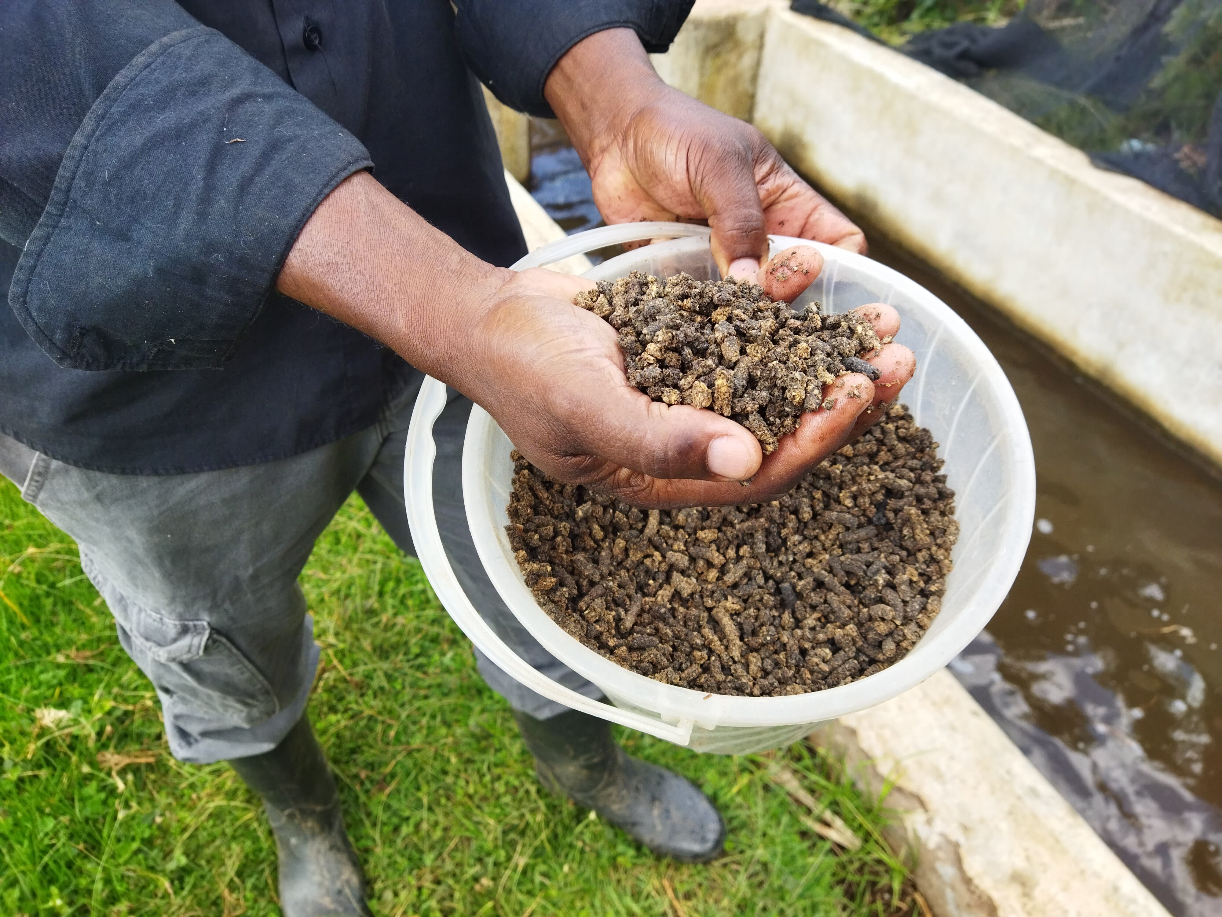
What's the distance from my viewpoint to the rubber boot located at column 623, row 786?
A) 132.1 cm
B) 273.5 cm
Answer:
A)
